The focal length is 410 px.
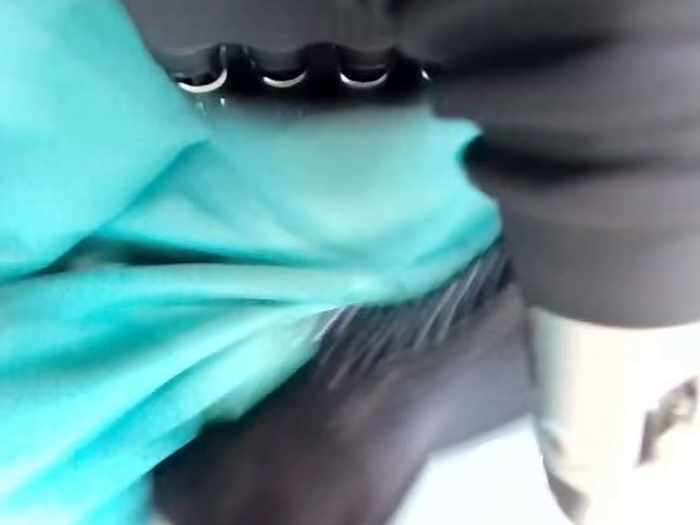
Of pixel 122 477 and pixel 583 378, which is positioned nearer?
pixel 583 378

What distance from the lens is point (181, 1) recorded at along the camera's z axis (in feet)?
0.23

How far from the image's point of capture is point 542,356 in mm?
95

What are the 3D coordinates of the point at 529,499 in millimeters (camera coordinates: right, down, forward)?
(97, 128, 229)

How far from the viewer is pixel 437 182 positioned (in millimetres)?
126

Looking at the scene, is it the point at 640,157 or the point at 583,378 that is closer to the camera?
the point at 640,157

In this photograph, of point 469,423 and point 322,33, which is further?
point 469,423

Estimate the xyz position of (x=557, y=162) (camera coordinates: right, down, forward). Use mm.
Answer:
(30, -14, 62)

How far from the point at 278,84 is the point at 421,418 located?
0.427 ft

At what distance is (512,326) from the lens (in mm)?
162

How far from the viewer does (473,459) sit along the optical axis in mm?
205

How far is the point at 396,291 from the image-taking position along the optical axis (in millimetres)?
155

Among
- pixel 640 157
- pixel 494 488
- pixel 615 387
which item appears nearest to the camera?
pixel 640 157

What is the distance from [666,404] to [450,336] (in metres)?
0.08

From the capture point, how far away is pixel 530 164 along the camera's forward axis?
2.54 inches

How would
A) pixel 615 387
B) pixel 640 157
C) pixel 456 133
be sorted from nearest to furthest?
pixel 640 157
pixel 615 387
pixel 456 133

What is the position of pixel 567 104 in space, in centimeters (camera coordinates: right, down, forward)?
(2.7, -2.0, 5.4)

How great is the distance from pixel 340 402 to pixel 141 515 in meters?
0.09

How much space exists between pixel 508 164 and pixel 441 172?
59mm

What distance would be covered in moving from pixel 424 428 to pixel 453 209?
3.45 inches

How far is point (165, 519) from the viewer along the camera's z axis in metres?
0.16

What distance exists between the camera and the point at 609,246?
6.5 cm

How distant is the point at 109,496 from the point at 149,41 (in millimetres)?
140
